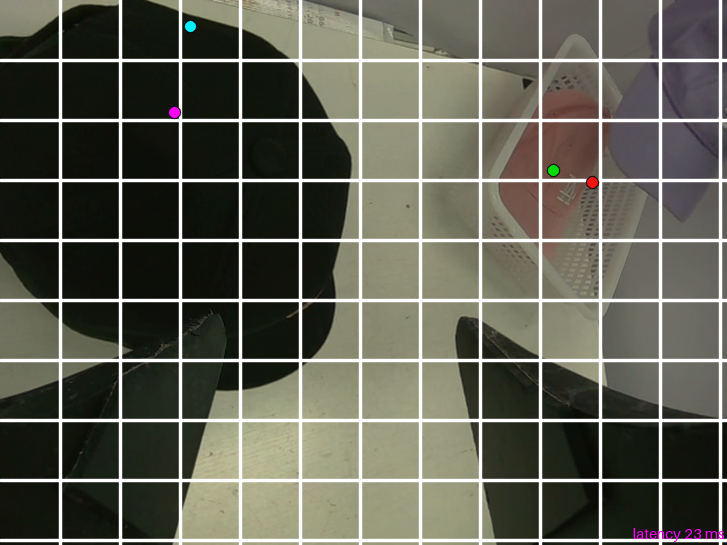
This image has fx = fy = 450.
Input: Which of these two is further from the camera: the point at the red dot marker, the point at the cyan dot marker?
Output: point at the red dot marker
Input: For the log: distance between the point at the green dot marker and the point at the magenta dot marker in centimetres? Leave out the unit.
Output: 56.4
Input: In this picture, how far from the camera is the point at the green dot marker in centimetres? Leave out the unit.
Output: 61.4
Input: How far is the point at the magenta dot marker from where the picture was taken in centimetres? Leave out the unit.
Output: 17.9
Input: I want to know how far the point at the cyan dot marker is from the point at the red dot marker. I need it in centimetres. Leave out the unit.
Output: 75.4
